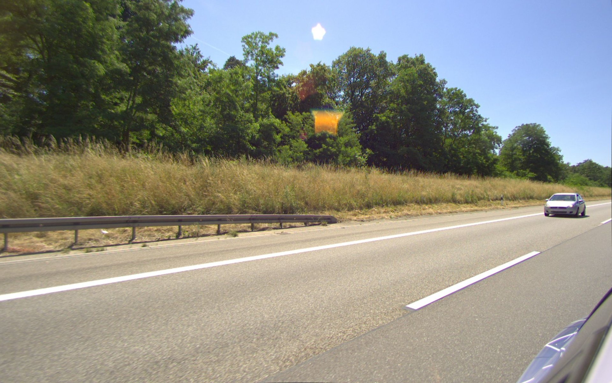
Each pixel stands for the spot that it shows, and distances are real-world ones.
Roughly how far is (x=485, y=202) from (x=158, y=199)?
28.0 metres

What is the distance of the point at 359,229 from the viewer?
12.2 metres

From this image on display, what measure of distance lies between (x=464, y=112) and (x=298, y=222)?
177 feet

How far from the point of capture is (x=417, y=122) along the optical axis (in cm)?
4750

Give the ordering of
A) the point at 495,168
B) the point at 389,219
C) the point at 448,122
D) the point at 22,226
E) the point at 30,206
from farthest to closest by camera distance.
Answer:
1. the point at 495,168
2. the point at 448,122
3. the point at 389,219
4. the point at 30,206
5. the point at 22,226

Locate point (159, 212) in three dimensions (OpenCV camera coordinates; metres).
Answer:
(-5.00, 0.84, 11.09)

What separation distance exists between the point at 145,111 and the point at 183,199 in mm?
9780

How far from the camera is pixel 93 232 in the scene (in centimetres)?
867

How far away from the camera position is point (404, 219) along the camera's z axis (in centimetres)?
1640

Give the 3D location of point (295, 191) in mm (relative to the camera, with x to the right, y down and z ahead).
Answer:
(-324, 169, 16048)

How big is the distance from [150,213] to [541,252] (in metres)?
11.4

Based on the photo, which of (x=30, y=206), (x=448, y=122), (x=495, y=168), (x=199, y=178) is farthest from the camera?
(x=495, y=168)

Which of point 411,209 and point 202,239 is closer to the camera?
point 202,239

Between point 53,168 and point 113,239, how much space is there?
348cm

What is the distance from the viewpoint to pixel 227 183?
13585 mm

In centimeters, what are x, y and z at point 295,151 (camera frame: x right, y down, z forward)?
(-68, -356, 3194)

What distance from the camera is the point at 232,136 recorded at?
24.5 metres

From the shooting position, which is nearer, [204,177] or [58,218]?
[58,218]

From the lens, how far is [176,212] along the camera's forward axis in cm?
1149

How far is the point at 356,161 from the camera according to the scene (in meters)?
35.5

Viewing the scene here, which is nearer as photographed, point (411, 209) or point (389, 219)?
point (389, 219)

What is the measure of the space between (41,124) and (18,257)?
14231 mm

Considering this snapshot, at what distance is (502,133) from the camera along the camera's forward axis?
61.9m
